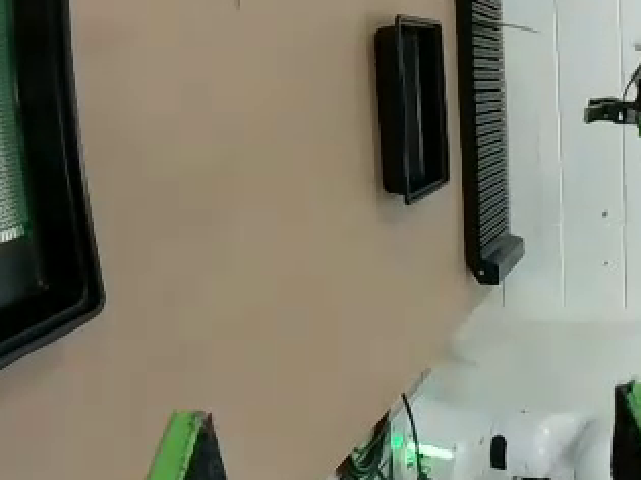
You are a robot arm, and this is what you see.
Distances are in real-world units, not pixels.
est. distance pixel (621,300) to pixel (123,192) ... 196.8 centimetres
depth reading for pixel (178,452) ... 13.0 centimetres
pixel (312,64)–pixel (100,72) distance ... 25.1 centimetres
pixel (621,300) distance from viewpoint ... 208.0 centimetres
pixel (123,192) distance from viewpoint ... 40.3 centimetres
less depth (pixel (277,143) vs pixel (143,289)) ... Pixel (143,289)
